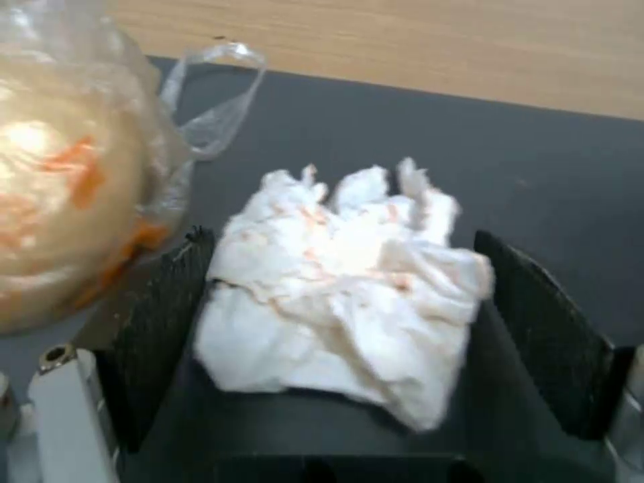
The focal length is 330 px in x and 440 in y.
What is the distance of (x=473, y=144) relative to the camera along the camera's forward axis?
0.169 m

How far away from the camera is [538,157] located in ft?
0.553

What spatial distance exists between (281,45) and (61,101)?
0.144m

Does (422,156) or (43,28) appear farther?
(422,156)

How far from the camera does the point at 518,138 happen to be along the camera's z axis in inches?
6.98

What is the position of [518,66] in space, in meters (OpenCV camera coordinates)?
(0.140, -0.093, 0.233)

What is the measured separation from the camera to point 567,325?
0.270ft

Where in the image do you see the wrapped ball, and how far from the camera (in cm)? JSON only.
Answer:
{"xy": [54, 188], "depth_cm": 9.2}

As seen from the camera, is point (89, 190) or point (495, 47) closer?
point (89, 190)

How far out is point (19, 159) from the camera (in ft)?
0.279

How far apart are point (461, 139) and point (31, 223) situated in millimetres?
177

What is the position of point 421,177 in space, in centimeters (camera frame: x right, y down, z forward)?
(4.1, -1.9, 13.6)

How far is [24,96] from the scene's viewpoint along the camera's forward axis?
85 mm

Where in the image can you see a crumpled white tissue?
(335, 302)

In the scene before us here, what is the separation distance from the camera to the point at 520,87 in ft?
0.700

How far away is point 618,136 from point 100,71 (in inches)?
10.12

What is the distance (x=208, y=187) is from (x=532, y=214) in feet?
0.461

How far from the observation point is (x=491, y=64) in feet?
0.748

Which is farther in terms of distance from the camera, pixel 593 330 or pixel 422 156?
pixel 422 156
